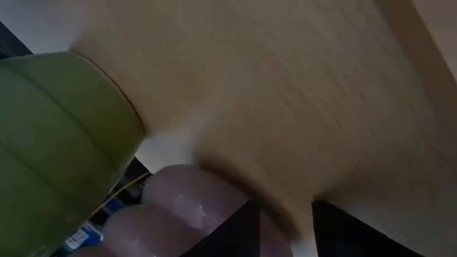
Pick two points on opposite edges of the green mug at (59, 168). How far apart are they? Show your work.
Real size ≈ 8.7 cm
Opposite edges: (59, 53), (59, 244)
Apparent size = 244 − 53 = 191 px
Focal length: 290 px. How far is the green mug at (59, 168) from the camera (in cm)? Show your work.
Distance = focal length × real size ÷ apparent size = 290 × 8.7 ÷ 191 = 13.2 cm
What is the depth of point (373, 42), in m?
0.048
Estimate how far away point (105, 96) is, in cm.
13.3
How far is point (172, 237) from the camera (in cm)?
12.2
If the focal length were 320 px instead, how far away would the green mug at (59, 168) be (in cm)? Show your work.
Distance = focal length × real size ÷ apparent size = 320 × 8.7 ÷ 191 = 14.6 cm
